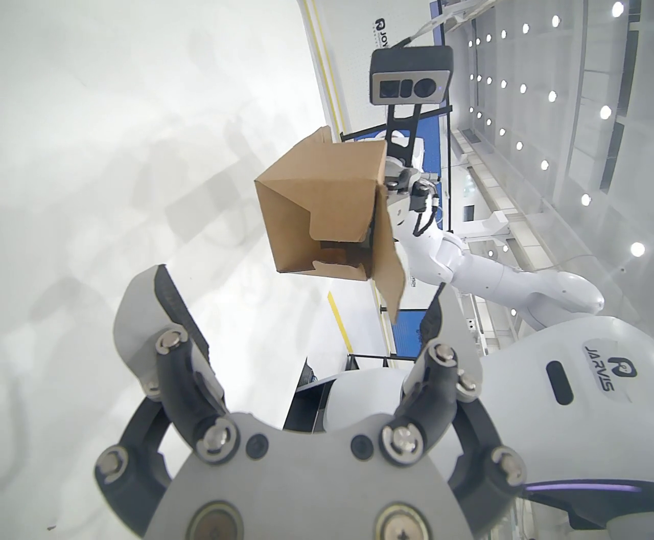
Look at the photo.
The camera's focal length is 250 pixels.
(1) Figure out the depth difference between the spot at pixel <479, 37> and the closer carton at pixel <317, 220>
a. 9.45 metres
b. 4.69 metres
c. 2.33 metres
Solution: b
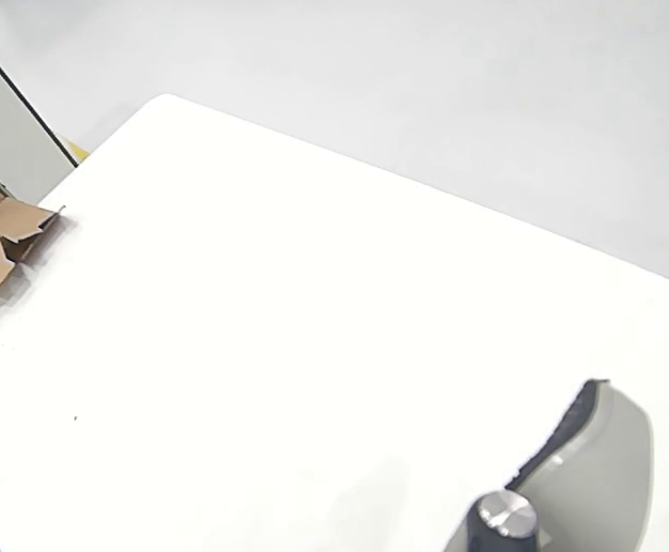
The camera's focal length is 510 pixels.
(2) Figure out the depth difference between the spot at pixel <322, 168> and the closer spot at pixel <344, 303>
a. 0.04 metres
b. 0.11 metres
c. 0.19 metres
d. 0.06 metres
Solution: b
